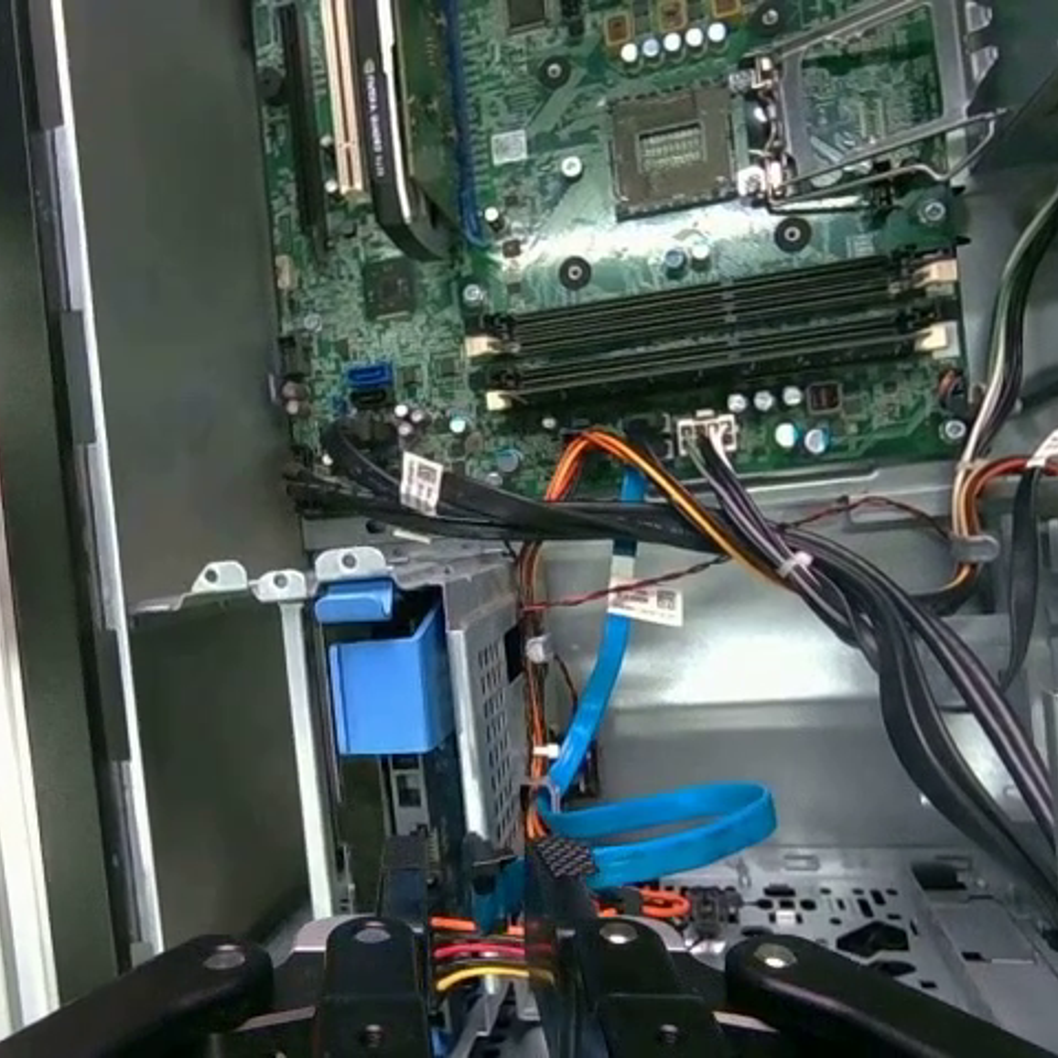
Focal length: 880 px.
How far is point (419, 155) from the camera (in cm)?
27.7
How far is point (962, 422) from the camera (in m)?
0.286
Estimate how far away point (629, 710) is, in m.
0.341
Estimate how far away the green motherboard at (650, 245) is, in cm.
31.9
